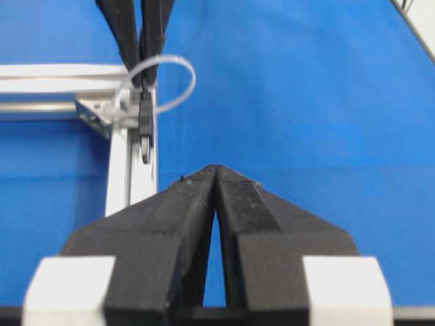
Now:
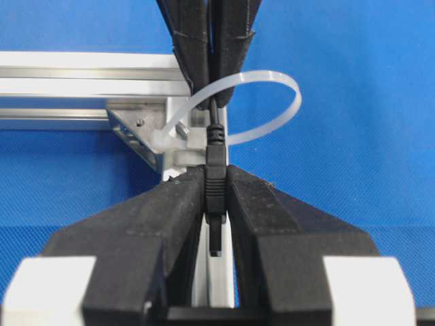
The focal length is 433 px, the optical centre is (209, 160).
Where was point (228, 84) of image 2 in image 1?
[150, 63]
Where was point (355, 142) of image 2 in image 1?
[250, 123]
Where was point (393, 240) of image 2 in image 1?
[274, 178]
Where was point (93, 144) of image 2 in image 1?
[65, 128]
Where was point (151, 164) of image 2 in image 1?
[105, 136]
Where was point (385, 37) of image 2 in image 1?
[276, 59]
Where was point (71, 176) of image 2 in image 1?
[49, 147]
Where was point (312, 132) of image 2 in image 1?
[221, 118]
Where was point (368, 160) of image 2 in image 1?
[259, 133]
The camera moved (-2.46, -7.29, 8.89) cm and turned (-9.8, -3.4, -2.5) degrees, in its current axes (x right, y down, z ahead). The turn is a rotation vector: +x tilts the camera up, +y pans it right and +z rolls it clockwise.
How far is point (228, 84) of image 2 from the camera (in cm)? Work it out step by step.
Same point in image 1: (150, 63)
Lens distortion: small
Corrected for the turn = (150, 63) rotated by (9.8, 3.4, 2.5) degrees = (180, -20)
Parallax in y = -20 - 84 = -104 px
Pixels from centre = -20 - 160 = -180 px
Depth = (focal length · move down - pixels from centre · move ahead) / parallax = (433 · (-7.29) - (-180) · 8.89) / (-104) = (-3156.57 - (-1600.2)) / (-104) = -1556.37 / (-104) = 15.0 cm
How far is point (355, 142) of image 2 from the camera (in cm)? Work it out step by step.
Same point in image 1: (250, 123)
Lens distortion: small
Corrected for the turn = (250, 123) rotated by (9.8, 3.4, 2.5) degrees = (281, 48)
Parallax in y = 48 - 142 = -94 px
Pixels from centre = 48 - 160 = -112 px
Depth = (focal length · move down - pixels from centre · move ahead) / parallax = (433 · (-7.29) - (-112) · 8.89) / (-94) = (-3156.57 - (-995.68)) / (-94) = -2160.89 / (-94) = 23.0 cm
